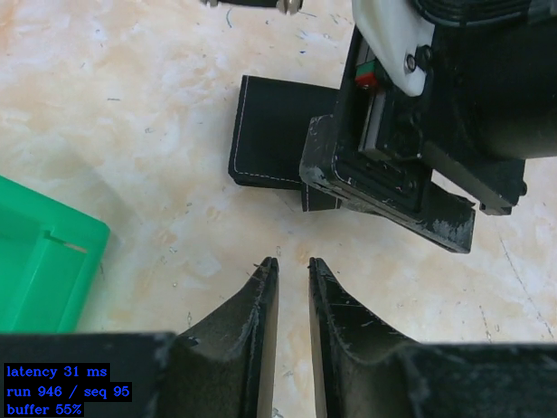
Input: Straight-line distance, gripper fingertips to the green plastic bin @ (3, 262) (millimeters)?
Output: Something like 155 millimetres.
